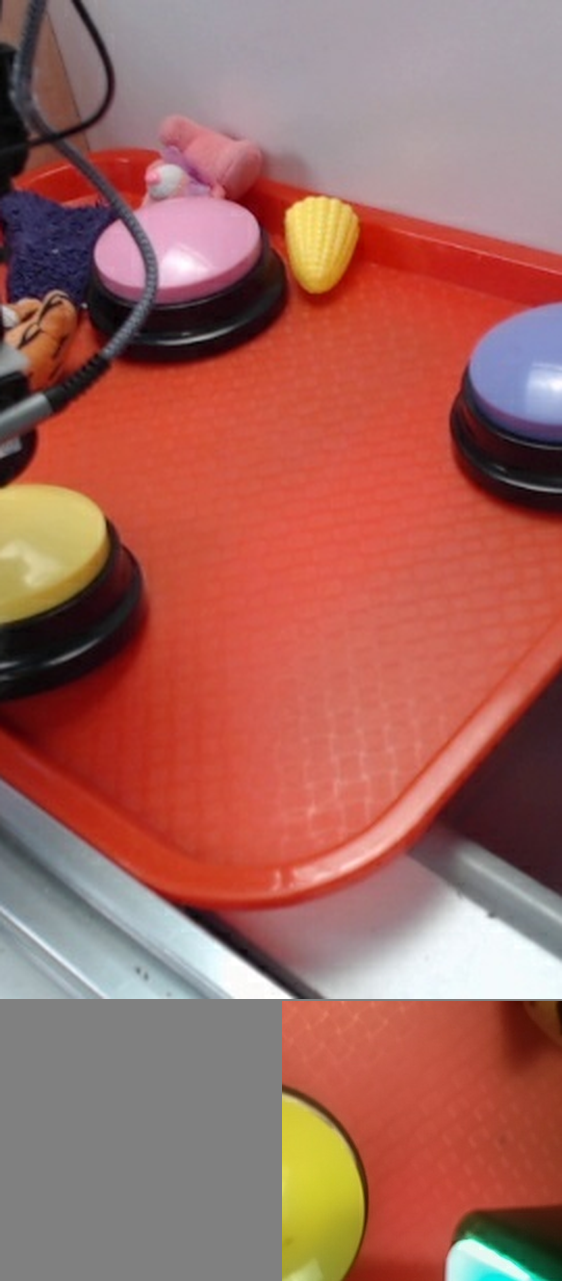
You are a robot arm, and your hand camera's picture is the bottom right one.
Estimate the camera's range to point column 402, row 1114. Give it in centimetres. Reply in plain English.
Measured from the camera, point column 402, row 1114 is 15.2 cm away.
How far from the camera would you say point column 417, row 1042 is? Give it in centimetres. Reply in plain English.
Along the camera's viewing axis, point column 417, row 1042 is 15.0 cm out.
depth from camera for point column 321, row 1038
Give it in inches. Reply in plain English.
From the viewpoint of this photo, point column 321, row 1038 is 5.3 in away.
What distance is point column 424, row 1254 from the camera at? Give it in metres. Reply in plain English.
Relative to the camera, point column 424, row 1254 sits at a depth of 0.165 m.
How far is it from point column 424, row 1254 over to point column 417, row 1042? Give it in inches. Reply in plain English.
A string stretched from point column 424, row 1254 to point column 417, row 1042 would measure 3.4 in.
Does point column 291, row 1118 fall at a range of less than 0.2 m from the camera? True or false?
true
